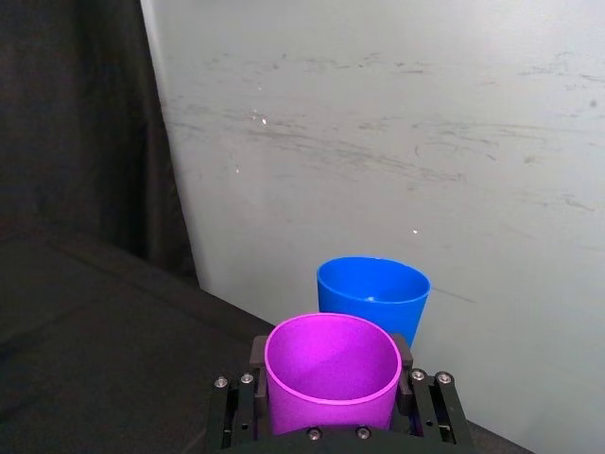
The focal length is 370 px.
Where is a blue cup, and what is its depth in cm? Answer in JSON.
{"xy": [381, 290], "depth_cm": 24.6}
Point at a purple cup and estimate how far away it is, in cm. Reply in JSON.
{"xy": [333, 364], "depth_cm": 16.7}
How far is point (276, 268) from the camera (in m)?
0.83
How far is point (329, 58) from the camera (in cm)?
57.9
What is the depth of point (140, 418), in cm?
32.8
